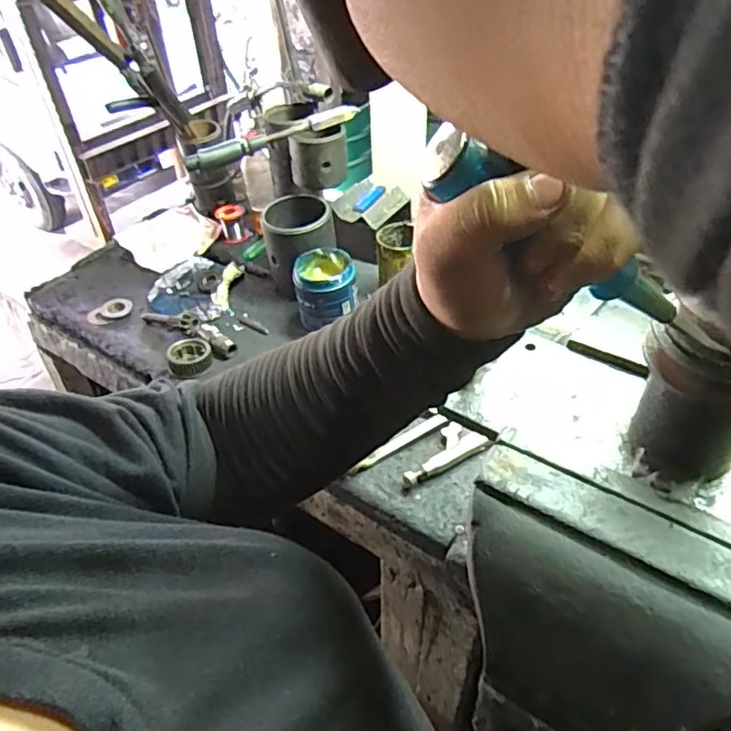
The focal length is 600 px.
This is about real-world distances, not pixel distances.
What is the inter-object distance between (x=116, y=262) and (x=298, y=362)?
3.010ft

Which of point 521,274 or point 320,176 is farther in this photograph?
point 320,176

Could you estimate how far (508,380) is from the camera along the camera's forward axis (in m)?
0.449

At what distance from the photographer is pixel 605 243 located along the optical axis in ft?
0.695

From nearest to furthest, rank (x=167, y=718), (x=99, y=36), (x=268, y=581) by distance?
(x=167, y=718) → (x=268, y=581) → (x=99, y=36)

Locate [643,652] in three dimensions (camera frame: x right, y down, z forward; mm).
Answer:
(150, 155, 321)

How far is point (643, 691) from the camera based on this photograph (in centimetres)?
32.2

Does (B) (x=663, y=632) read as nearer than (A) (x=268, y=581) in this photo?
No

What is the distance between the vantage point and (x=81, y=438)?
0.285 meters

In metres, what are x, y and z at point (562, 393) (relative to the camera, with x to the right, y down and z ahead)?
(0.145, 0.021, 0.438)

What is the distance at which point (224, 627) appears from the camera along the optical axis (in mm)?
223

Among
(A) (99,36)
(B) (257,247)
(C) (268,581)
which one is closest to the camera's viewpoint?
(C) (268,581)

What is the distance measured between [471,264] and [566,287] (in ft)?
0.139

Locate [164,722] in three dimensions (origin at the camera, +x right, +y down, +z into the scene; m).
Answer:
(-0.062, 0.110, 0.184)

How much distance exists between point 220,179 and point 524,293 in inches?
40.61

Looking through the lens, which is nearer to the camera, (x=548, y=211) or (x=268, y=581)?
(x=548, y=211)

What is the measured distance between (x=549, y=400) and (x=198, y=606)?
0.966ft

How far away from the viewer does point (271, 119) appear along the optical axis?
0.982 meters

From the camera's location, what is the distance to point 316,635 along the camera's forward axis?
0.807ft

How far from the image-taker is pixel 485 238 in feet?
0.644

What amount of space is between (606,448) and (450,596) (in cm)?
36.1

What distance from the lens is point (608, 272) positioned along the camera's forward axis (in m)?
0.223

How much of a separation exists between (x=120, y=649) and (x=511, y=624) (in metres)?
0.243
